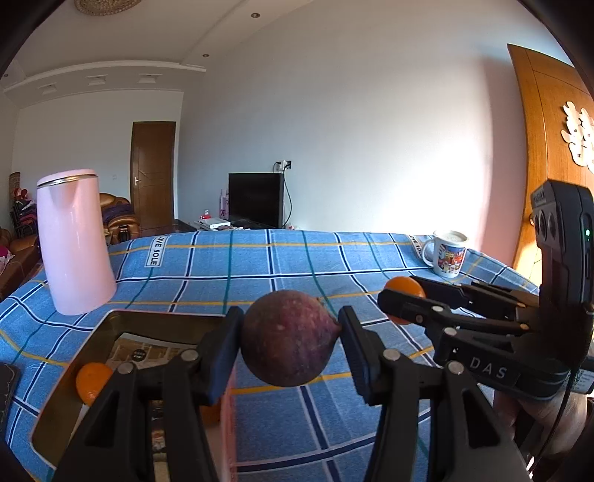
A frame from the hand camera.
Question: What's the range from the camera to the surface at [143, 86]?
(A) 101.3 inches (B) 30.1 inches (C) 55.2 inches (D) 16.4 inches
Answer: A

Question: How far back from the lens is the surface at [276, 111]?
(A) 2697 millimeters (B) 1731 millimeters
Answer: B

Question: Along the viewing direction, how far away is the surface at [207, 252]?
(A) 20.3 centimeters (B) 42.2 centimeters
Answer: B

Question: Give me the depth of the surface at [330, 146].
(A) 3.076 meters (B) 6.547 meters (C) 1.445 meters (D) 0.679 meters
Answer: C

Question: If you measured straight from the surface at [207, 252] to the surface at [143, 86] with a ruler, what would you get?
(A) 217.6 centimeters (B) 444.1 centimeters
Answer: B

